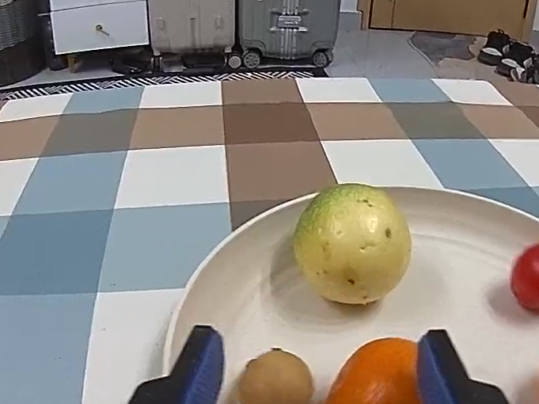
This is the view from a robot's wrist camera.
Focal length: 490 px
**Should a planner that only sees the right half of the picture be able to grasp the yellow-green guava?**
yes

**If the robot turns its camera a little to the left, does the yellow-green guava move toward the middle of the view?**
no

